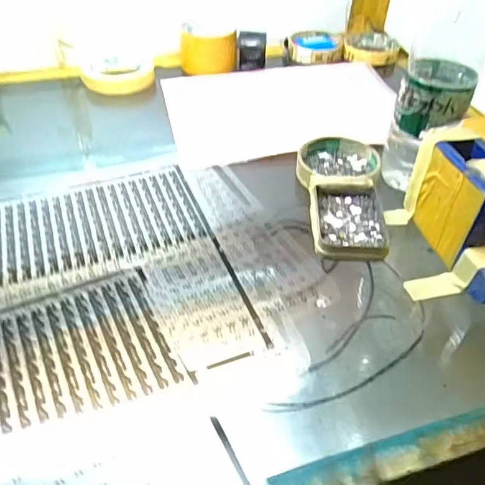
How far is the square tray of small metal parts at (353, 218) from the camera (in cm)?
41.9
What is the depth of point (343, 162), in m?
0.474
